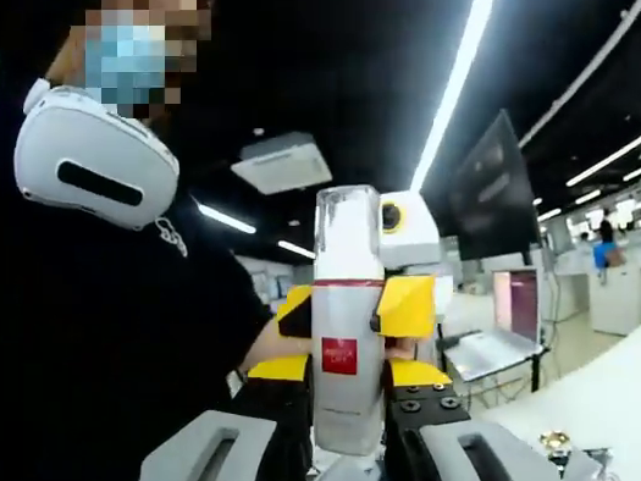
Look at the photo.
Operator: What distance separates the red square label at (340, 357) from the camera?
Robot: about 9.3 cm
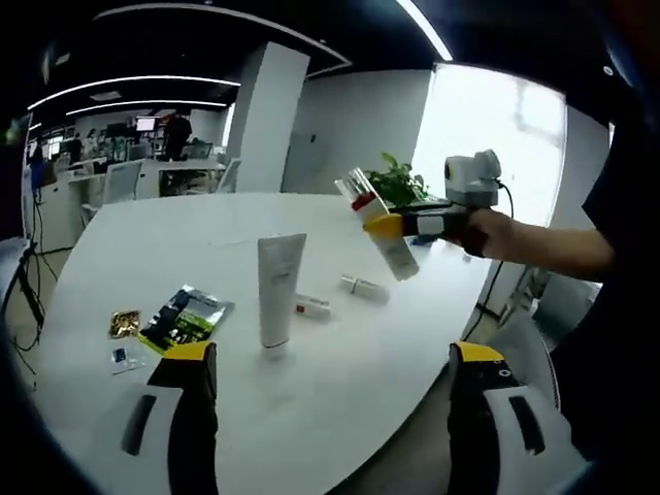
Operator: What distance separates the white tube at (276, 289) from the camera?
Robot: about 23.1 cm
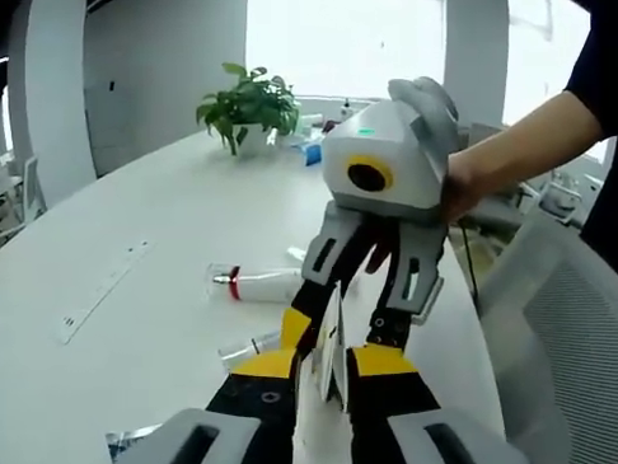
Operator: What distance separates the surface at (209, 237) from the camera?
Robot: about 49.3 cm
